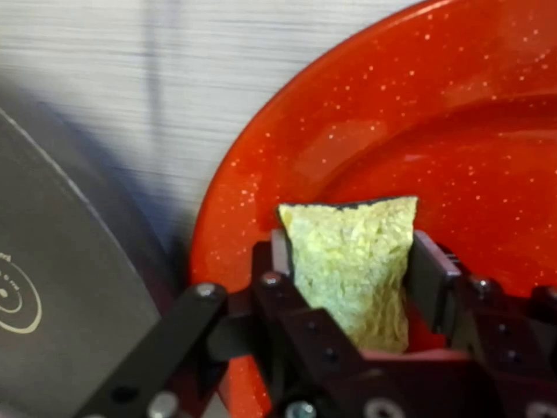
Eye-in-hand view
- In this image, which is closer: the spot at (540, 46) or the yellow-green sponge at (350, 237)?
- the spot at (540, 46)
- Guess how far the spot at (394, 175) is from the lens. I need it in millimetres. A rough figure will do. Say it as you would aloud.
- one hundred fifty-eight millimetres
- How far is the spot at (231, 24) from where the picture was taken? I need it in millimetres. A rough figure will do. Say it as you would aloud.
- one hundred fifty-nine millimetres
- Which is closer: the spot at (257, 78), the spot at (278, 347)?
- the spot at (278, 347)
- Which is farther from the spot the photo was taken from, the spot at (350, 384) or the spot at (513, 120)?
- the spot at (513, 120)
